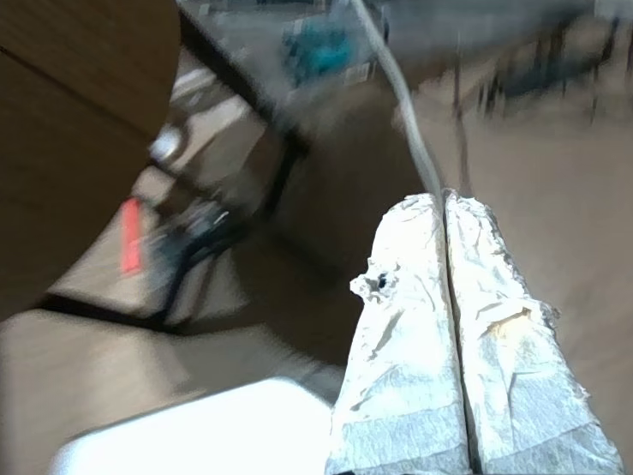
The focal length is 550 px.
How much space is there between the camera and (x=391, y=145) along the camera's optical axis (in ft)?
2.956

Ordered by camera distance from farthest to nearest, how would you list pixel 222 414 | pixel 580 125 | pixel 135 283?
pixel 135 283
pixel 580 125
pixel 222 414

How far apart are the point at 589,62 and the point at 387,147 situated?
0.333 metres

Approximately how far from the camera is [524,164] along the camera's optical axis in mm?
708

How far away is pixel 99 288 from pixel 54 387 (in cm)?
17.1

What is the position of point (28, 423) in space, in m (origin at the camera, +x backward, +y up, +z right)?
(-0.942, -0.297, -0.455)

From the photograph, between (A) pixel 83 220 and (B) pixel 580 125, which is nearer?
(A) pixel 83 220

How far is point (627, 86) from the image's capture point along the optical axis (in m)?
0.669

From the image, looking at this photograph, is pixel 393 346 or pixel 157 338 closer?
pixel 393 346

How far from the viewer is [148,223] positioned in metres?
0.968

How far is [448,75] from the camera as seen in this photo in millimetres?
811

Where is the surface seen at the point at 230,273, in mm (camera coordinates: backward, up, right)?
(-869, -56, -128)

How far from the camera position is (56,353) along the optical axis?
3.157 ft

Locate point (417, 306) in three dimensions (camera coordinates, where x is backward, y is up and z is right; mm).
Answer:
(-88, -11, 16)

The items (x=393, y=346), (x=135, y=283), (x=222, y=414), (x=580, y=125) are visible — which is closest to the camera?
(x=393, y=346)

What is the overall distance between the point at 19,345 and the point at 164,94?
0.748 meters

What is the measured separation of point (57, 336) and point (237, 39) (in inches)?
22.44

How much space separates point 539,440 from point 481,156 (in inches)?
28.08

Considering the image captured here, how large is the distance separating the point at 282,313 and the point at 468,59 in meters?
0.462

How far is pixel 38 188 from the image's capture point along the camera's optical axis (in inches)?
14.75

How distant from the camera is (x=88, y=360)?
93.0 cm

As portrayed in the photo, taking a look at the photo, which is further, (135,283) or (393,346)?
(135,283)

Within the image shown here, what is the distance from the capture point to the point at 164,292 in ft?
2.969
